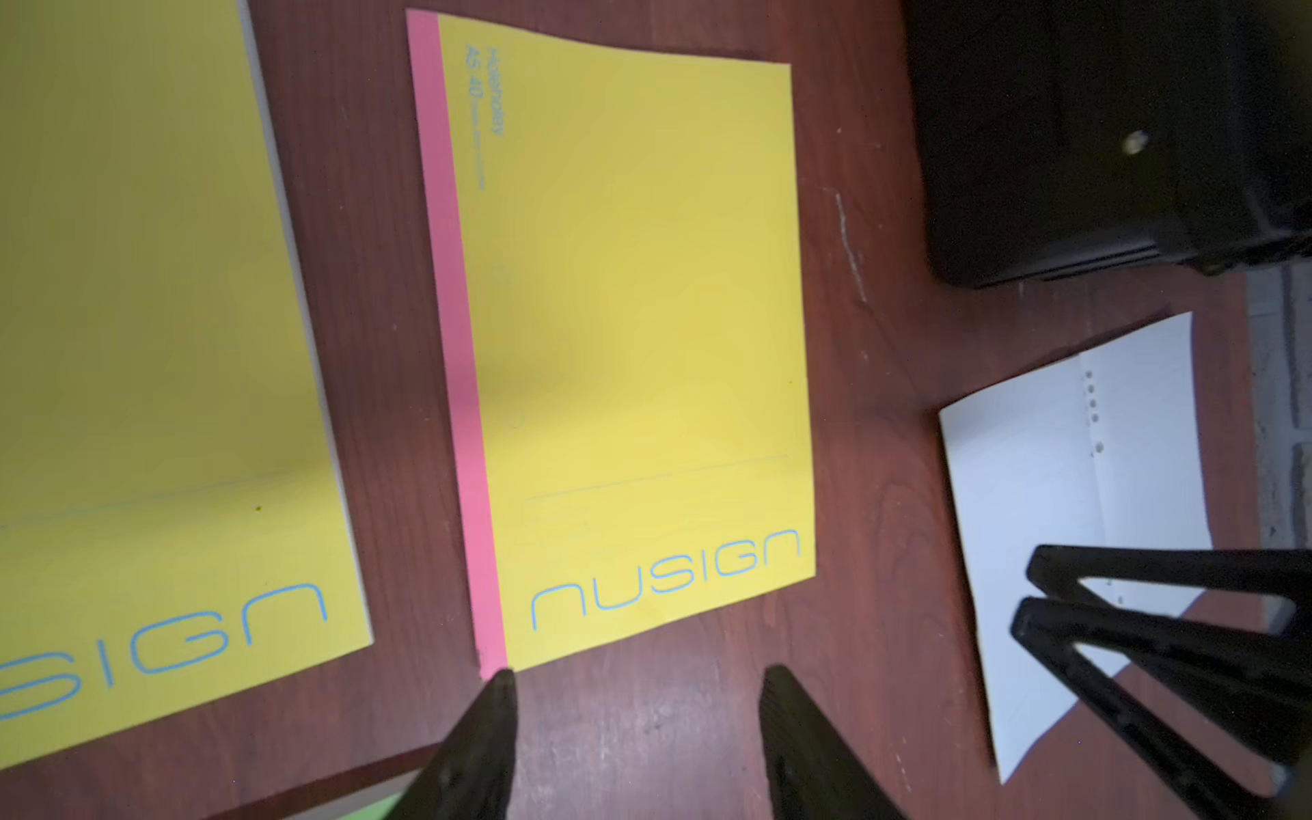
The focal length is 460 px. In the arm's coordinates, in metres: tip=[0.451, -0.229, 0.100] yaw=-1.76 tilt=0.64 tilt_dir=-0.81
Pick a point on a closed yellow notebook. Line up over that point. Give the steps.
Closed yellow notebook: at (640, 319)
Where the gripper would land: (560, 567)
Offset right in the picture ≈ 0.032 m
Offset up in the picture ≈ 0.091 m
Picture right, in the arm's axes = (cos(yaw), sin(yaw)) = (cos(-1.76), sin(-1.76)) = (-0.188, -0.982)
Picture up, in the arm's axes = (-sin(yaw), cos(yaw)) = (0.982, -0.188)
Move = offset right · picture right + offset up · picture up = 0.032 · (-0.188, -0.982) + 0.091 · (0.982, -0.188) = (0.083, -0.049) m
Target = tip + move = (0.451, -0.229) + (0.083, -0.049) = (0.534, -0.278) m
Length of the move = √(0.083² + (-0.049)²) = 0.096 m
Lined up before moving (within 0.02 m)? 0.096 ≥ 0.02, so no
